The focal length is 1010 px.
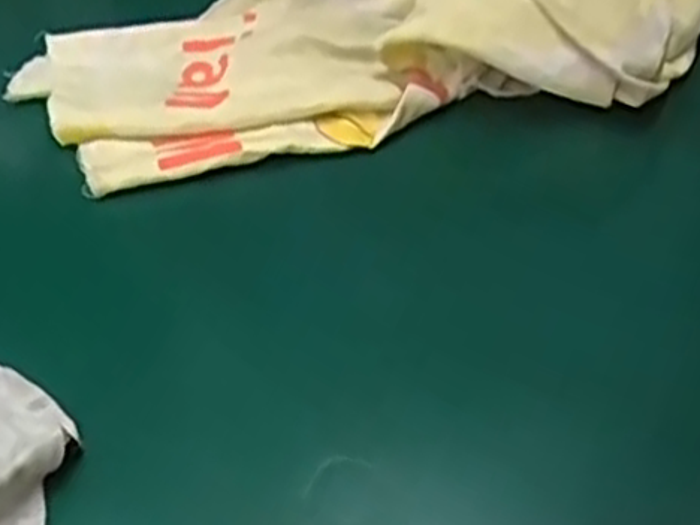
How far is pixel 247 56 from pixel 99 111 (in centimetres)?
7.0

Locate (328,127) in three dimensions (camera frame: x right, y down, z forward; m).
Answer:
(-0.009, -0.056, 0.418)

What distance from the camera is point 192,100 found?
42.1cm

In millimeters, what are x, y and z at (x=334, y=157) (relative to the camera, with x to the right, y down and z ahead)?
(-6, -42, 408)

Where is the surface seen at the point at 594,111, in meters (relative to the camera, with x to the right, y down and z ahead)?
(0.101, -0.062, 0.422)

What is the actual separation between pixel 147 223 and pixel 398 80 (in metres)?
0.125

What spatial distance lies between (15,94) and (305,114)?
13.0cm

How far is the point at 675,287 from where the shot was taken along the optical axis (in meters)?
0.414

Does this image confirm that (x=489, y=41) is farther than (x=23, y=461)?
Yes

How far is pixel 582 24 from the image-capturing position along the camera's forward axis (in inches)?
16.12

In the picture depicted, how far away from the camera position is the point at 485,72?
41.9cm

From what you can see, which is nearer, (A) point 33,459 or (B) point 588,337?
(A) point 33,459

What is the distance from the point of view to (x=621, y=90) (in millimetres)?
414

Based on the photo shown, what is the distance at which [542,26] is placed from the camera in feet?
1.350

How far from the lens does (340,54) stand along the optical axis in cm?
44.1

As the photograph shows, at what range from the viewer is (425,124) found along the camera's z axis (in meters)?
0.421

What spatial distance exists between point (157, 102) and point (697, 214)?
224 mm

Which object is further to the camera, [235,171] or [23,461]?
[235,171]

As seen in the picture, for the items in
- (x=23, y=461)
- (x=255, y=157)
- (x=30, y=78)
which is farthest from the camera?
(x=30, y=78)

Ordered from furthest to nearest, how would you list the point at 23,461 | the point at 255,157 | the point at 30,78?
the point at 30,78 > the point at 255,157 > the point at 23,461

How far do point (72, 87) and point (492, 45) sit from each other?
181 mm

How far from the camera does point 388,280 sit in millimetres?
439
